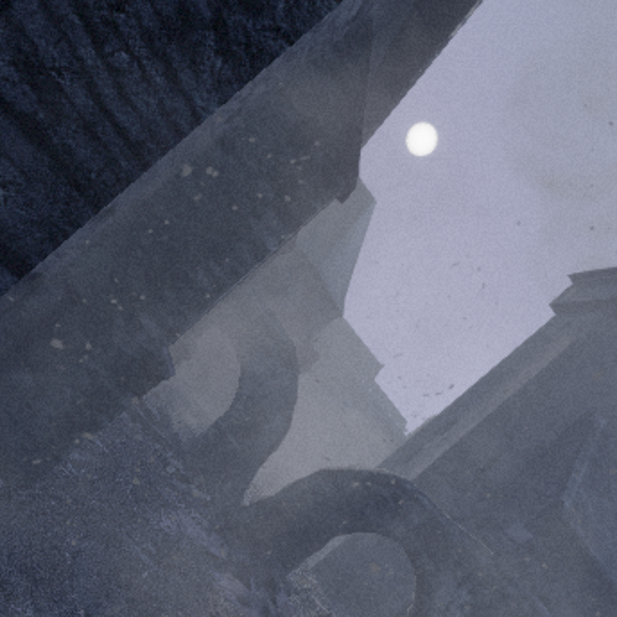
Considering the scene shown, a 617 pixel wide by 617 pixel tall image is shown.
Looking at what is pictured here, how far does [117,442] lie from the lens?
33.4 feet

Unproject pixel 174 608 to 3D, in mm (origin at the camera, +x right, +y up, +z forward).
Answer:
(-1573, -3540, 6235)

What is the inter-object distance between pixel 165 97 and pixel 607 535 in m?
20.0

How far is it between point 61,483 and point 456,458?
14811mm

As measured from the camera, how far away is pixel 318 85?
6.52 meters

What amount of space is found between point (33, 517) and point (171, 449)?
21.2 feet

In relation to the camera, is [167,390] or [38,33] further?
[167,390]

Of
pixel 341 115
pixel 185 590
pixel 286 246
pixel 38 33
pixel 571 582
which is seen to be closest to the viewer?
pixel 38 33

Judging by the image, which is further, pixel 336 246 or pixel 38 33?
pixel 336 246

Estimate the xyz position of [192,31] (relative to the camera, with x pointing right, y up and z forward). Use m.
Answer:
(-0.28, 0.66, 1.56)

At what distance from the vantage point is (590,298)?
20894 millimetres

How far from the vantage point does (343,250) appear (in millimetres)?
25798

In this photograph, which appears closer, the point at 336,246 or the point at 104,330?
the point at 104,330

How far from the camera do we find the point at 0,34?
1.32 m

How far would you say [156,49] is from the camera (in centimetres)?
153

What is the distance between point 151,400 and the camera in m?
15.1

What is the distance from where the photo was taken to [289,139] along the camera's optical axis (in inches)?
255

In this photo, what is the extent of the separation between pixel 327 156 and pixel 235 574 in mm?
7162

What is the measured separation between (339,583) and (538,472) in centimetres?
759

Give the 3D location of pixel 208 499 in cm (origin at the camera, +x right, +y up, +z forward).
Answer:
(-210, -408, 1162)

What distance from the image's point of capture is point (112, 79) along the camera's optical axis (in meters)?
1.50

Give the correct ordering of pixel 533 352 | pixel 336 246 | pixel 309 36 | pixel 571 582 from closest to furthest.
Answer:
pixel 309 36, pixel 571 582, pixel 533 352, pixel 336 246

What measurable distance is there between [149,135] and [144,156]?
6 cm
